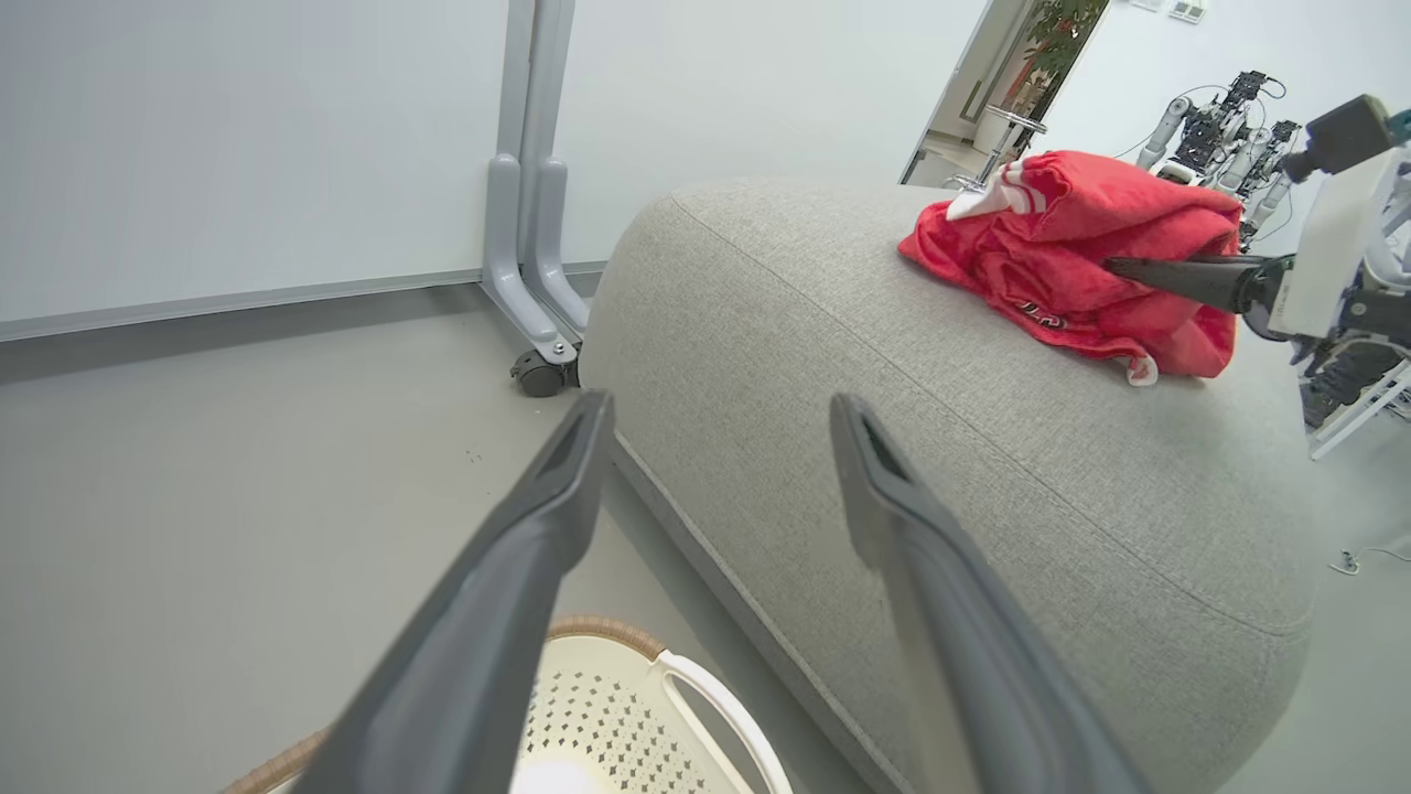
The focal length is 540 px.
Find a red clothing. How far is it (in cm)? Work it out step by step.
Pixel: (1080, 253)
Edges: (1050, 346), (1111, 158)
Size in pixels = √((1111 - 1050)² + (346 - 158)²) = 198 px
Real size ≈ 12.0 cm
Distance = focal length · real size / size in pixels = 540 · 12.0 / 198 = 32.7 cm
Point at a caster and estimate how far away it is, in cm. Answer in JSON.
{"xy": [541, 369], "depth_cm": 67.5}
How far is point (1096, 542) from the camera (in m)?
0.268
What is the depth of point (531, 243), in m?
0.757
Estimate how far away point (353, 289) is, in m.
0.642
